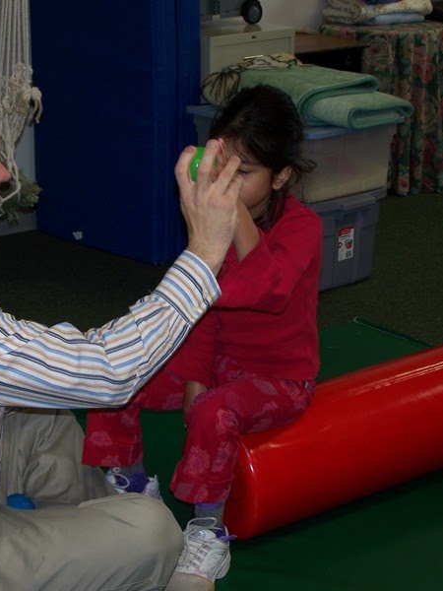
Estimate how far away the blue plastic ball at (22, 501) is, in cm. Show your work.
Endpoints: (6, 502), (34, 504)
Real size ≈ 5.4 cm
Size in the image = sqrt((34 - 6)^2 + (504 - 502)^2) = 28 px
Focal length ≈ 950 px
Distance = focal length * real size / size in the image = 950 * 5.4 / 28 = 183.2 cm
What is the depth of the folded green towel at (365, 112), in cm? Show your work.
Endpoints: (304, 118), (412, 106)
Real size ≈ 35.8 cm
Size in the image = sqrt((412 - 304)^2 + (118 - 106)^2) = 109 px
Distance = focal length * real size / size in the image = 950 * 35.8 / 109 = 312.0 cm
